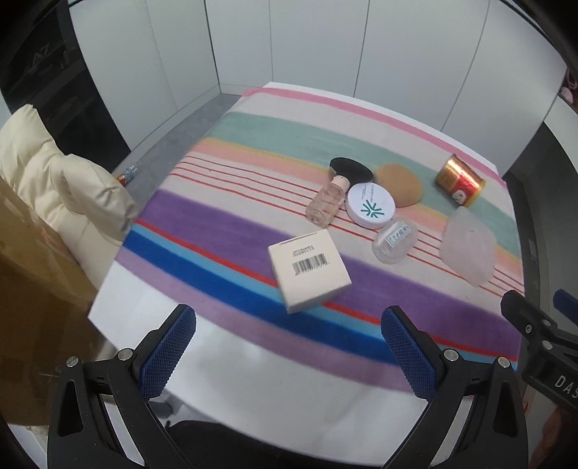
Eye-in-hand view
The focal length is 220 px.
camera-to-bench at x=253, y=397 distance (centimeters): 16
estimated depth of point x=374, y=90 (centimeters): 82
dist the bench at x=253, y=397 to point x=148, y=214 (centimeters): 24
